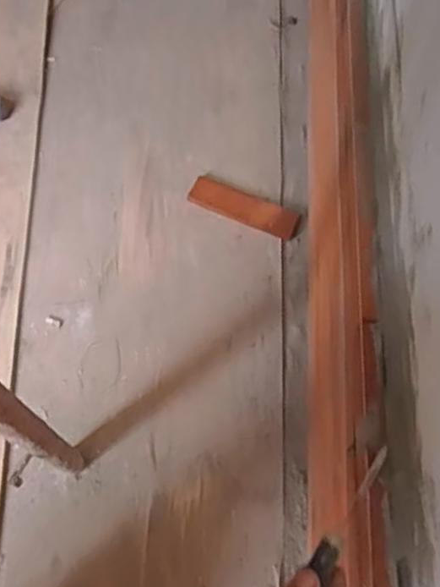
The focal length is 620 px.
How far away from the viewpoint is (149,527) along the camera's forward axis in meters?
1.06

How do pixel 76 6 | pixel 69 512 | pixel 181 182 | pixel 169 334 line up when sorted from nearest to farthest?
pixel 69 512 < pixel 169 334 < pixel 181 182 < pixel 76 6

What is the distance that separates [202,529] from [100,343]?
1.236ft

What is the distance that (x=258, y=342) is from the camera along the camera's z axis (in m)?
1.17

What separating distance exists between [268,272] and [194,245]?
163 millimetres

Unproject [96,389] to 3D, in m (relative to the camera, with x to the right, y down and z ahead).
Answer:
(-0.226, 0.175, 1.148)

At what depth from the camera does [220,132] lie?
4.510 ft

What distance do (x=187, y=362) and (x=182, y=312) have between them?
0.10 meters

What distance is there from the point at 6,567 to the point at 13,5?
1264 millimetres

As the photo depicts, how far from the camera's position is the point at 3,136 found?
1.37 m

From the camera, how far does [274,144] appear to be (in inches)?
53.24

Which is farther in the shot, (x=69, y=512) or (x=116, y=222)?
(x=116, y=222)

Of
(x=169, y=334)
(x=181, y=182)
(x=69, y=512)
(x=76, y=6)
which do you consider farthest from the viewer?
(x=76, y=6)

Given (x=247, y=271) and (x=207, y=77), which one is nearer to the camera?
(x=247, y=271)

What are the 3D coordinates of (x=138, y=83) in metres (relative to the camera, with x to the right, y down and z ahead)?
(-0.196, -0.502, 1.447)

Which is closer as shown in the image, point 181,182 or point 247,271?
point 247,271

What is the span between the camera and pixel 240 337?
3.842 ft

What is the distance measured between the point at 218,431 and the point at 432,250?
696 millimetres

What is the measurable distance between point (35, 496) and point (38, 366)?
0.747 feet

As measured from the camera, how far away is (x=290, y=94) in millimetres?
1394

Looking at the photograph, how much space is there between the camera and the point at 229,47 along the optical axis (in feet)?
4.82

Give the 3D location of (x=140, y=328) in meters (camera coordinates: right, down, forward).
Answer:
(-0.152, 0.066, 1.188)

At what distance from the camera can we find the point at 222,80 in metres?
1.44
